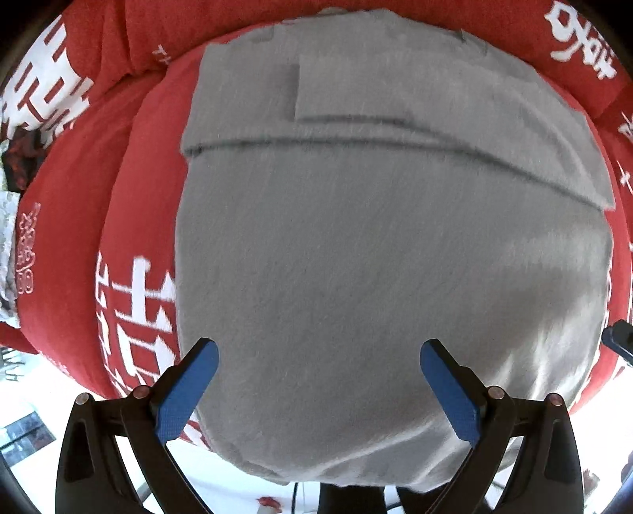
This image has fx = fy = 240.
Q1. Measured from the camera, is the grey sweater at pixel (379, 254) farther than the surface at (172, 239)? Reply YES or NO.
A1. NO

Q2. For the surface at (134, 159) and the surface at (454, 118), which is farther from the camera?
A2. the surface at (134, 159)

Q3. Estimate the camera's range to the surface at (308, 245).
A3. 14.9 cm

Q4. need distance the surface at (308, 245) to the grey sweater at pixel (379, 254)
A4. 4.4 cm

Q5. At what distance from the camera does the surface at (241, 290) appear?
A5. 15.3 cm

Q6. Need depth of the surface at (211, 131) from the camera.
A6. 16.6 cm

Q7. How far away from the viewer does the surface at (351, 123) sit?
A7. 15.5 cm

